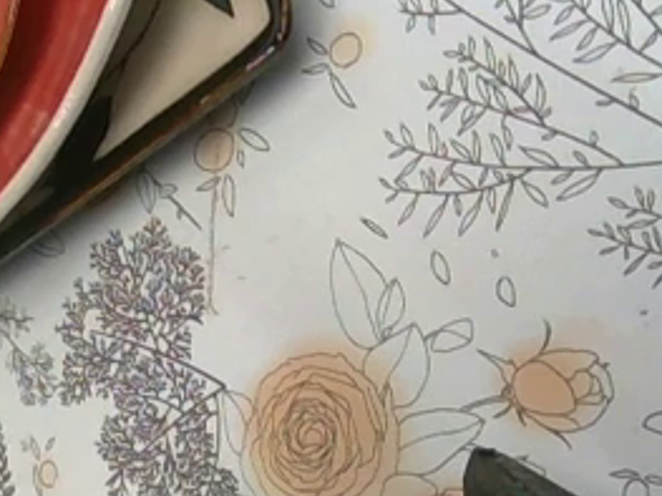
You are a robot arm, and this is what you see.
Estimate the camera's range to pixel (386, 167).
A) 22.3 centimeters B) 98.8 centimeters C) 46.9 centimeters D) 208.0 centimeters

A

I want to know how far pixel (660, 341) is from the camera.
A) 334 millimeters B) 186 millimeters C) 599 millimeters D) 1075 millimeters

B

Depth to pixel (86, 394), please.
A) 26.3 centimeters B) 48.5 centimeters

A

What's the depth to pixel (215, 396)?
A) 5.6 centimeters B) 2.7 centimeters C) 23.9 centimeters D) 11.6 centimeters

C

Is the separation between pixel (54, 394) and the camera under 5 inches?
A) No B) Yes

A

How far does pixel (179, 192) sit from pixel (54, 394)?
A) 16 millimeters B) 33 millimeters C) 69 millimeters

C

